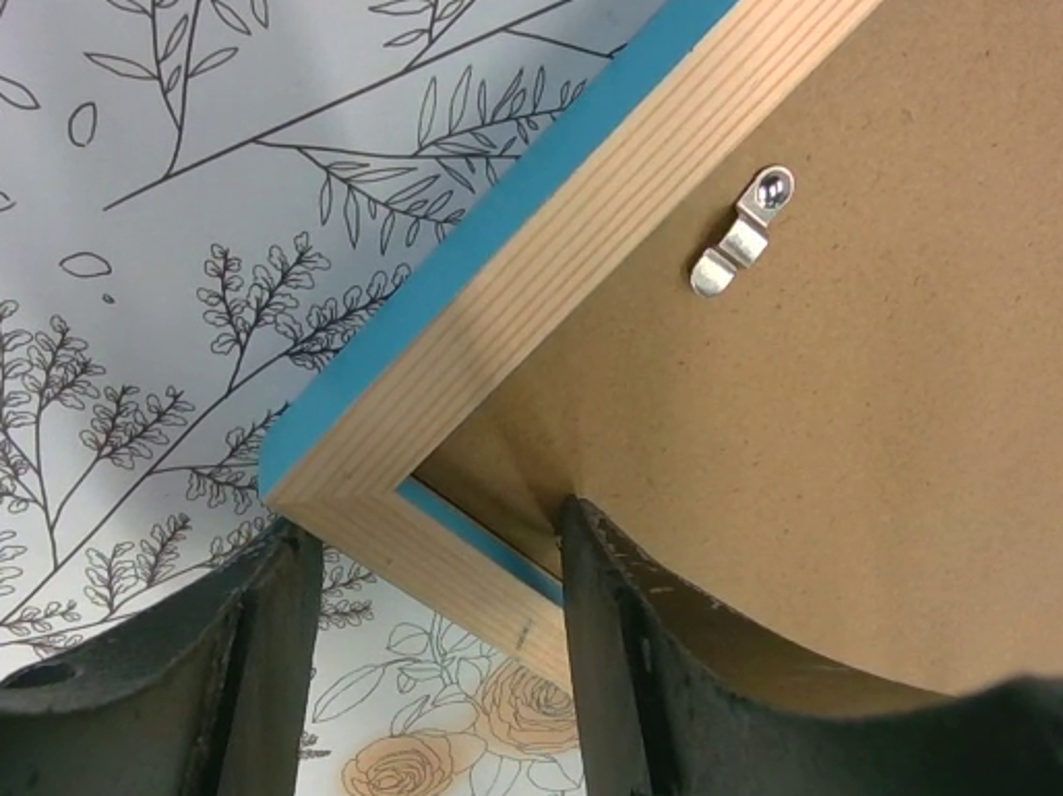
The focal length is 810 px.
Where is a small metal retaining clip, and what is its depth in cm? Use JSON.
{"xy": [766, 193], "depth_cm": 12.7}
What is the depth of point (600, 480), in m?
0.148
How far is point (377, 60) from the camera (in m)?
0.117
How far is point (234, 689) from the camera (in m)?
0.085
